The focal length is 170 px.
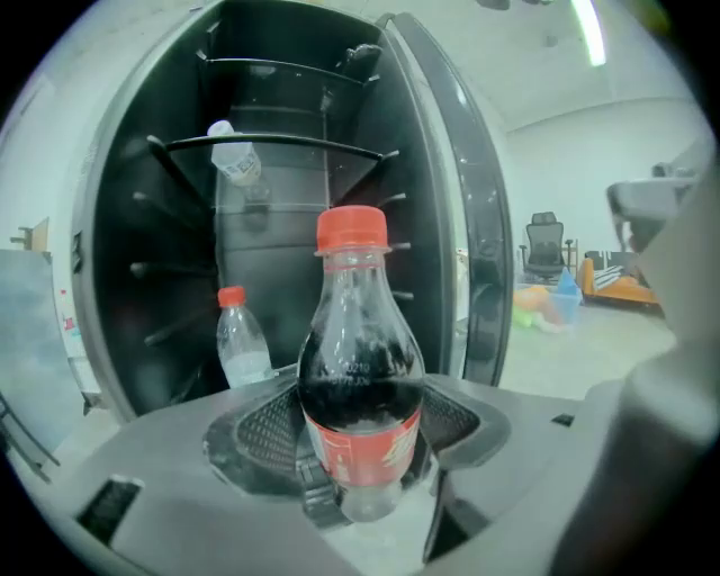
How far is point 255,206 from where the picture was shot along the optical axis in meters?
0.340

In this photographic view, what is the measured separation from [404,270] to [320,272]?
0.249m

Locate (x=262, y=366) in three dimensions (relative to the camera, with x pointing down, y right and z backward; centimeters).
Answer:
(10.2, -13.0, -19.4)

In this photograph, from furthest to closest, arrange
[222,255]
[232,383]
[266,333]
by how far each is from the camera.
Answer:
1. [266,333]
2. [222,255]
3. [232,383]

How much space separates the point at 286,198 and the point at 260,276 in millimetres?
201

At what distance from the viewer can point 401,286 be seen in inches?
9.99

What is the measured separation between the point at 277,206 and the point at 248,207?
7.0 cm

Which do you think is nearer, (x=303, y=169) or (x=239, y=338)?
(x=239, y=338)

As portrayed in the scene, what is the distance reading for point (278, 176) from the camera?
0.356 m

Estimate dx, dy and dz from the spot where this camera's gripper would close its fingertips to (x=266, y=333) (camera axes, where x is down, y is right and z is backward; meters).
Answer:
(0.055, -0.240, -0.264)

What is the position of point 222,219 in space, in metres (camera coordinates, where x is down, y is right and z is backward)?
(-0.158, -0.317, -0.307)

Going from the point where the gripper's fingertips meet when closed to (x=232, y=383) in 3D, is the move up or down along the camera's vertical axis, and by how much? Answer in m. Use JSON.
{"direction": "down", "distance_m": 0.070}

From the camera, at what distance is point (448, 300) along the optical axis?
20.0cm

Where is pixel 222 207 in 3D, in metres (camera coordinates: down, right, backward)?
(-0.188, -0.320, -0.303)

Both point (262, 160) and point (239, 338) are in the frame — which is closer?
point (239, 338)

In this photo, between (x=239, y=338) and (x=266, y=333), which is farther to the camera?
(x=266, y=333)

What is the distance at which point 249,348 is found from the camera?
18.5 centimetres

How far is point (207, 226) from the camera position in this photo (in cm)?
27.8

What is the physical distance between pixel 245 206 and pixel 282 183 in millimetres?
108

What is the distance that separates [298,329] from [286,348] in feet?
0.194

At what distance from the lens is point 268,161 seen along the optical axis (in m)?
0.340

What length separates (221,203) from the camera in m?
0.300

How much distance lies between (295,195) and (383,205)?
25.4 centimetres

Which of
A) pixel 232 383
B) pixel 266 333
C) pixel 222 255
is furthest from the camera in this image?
pixel 266 333

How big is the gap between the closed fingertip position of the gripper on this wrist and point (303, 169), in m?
0.488

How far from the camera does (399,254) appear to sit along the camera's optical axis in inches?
9.78
